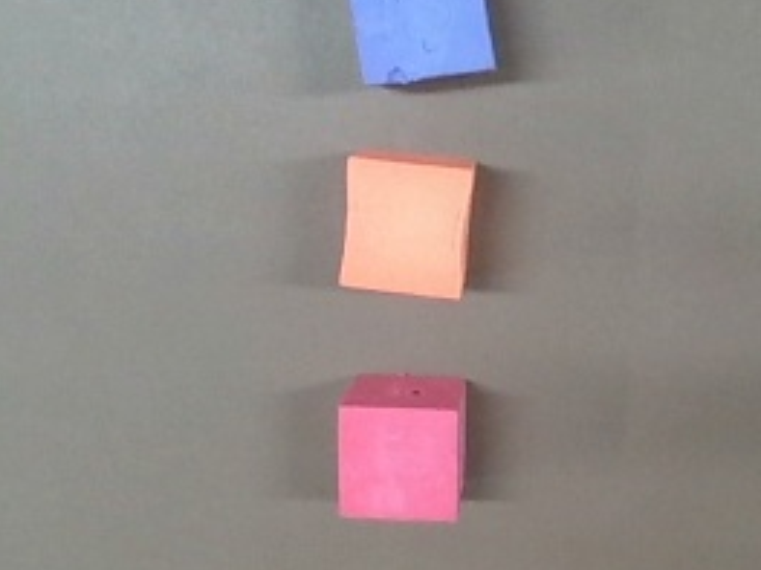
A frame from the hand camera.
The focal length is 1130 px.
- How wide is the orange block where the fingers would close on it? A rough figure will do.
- Around 6 centimeters.
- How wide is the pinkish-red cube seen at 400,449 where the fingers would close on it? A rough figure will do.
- Around 6 centimeters.
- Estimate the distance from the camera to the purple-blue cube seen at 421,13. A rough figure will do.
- Around 52 centimeters.
